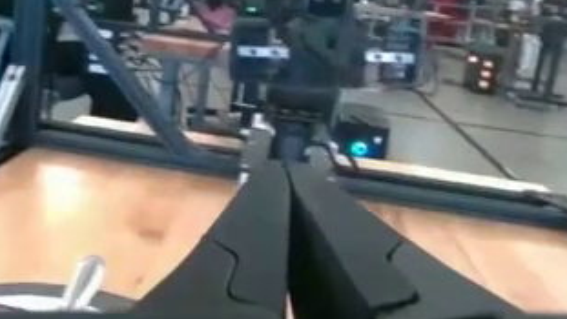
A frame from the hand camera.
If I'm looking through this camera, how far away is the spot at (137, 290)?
About 509 millimeters

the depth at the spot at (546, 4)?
About 4341 millimeters

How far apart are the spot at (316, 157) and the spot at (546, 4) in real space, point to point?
About 4148 millimeters

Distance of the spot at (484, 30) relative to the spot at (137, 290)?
About 4336 millimeters

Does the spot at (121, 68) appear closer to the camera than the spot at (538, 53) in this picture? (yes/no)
Yes

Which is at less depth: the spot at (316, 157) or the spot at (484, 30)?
The spot at (316, 157)

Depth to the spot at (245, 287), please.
About 65 millimeters

